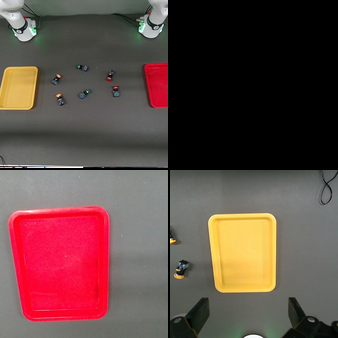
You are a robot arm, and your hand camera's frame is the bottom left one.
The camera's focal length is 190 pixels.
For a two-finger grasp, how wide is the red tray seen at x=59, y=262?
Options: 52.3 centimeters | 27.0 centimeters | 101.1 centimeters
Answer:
27.0 centimeters
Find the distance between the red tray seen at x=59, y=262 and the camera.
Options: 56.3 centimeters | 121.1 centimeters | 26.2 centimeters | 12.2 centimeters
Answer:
56.3 centimeters
